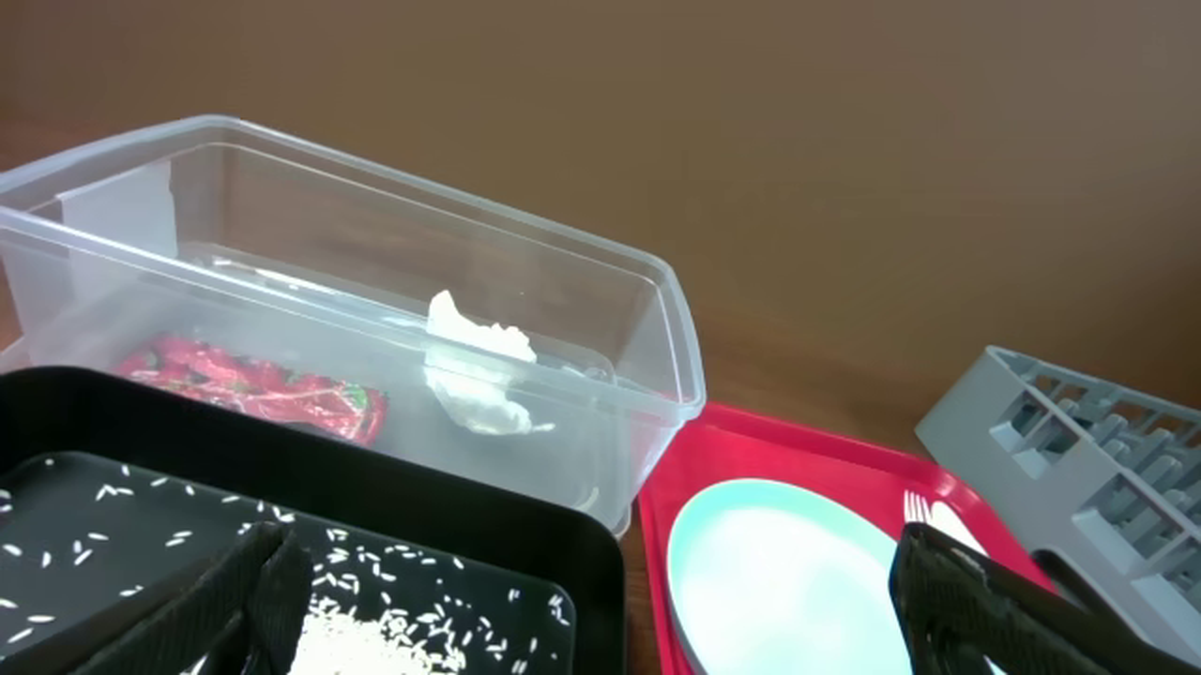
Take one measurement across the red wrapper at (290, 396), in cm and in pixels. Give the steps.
Real size ≈ 12.8 cm
Edge pixels: (134, 354), (384, 421)
Size in the image = √((384 - 134)² + (421 - 354)²) = 259 px
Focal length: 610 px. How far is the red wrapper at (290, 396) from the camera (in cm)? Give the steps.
Depth = focal length × real size / size in the image = 610 × 12.8 / 259 = 30.1 cm
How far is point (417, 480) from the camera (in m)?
0.275
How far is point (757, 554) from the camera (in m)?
0.356
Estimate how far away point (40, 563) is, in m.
0.226
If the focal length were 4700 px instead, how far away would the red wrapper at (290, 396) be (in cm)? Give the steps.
Depth = focal length × real size / size in the image = 4700 × 12.8 / 259 = 232.3 cm
